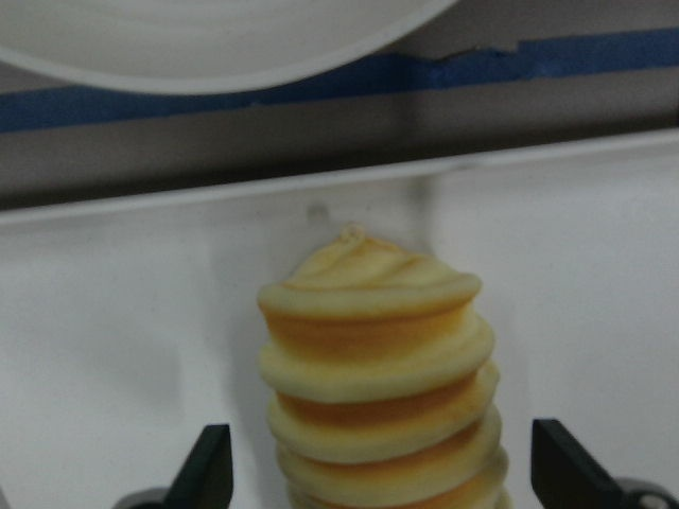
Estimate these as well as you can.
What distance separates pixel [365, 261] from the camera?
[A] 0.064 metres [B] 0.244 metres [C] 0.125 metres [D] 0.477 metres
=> C
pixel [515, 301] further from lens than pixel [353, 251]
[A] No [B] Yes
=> B
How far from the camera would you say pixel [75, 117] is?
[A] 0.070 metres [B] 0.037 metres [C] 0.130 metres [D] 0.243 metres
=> C
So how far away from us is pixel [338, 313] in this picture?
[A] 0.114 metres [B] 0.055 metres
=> A
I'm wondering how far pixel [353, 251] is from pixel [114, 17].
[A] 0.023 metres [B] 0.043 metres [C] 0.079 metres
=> C
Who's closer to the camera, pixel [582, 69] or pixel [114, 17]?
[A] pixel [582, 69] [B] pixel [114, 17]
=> B
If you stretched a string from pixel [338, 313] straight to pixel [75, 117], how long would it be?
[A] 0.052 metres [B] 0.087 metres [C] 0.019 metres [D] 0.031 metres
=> B
